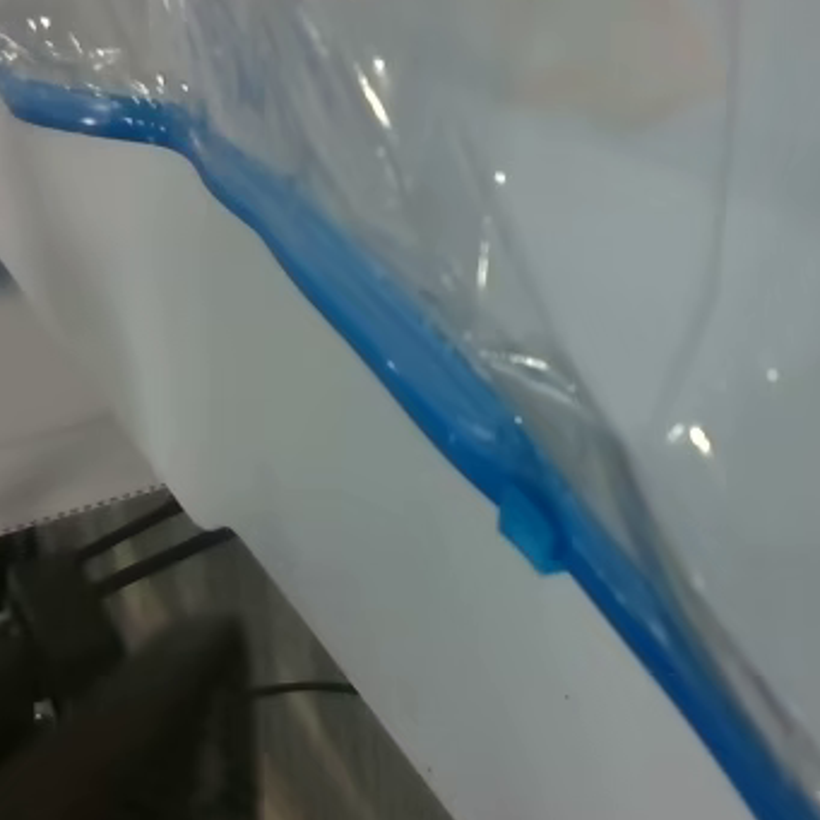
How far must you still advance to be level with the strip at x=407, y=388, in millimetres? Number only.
213
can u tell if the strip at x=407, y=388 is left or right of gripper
left
